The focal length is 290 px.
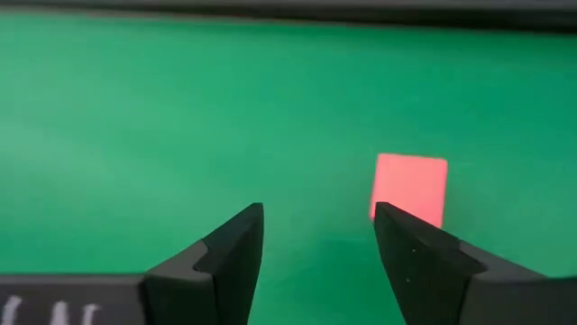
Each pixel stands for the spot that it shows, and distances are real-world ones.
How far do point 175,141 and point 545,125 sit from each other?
8.98 inches

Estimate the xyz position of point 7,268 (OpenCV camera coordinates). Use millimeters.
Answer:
(-235, 86, 241)

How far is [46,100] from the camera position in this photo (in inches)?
10.97

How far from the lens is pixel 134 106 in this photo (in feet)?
0.790

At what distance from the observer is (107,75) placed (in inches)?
10.26

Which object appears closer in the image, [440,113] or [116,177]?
[440,113]

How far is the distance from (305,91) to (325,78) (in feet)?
0.051

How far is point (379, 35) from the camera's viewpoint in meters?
0.187

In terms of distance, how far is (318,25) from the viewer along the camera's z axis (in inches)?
8.03

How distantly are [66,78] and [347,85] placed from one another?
0.889ft

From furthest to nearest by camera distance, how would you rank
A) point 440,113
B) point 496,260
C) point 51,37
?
1. point 51,37
2. point 440,113
3. point 496,260

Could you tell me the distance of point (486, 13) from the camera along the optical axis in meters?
0.163

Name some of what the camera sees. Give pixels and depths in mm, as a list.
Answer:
- pink block [410, 186]: 131 mm

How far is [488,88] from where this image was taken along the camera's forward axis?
0.522 feet

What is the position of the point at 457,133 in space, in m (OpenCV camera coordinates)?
(0.092, -0.017, 0.158)

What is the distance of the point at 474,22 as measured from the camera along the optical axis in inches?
6.63

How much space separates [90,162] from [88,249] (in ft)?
0.233

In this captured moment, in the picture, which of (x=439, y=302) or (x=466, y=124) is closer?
(x=439, y=302)
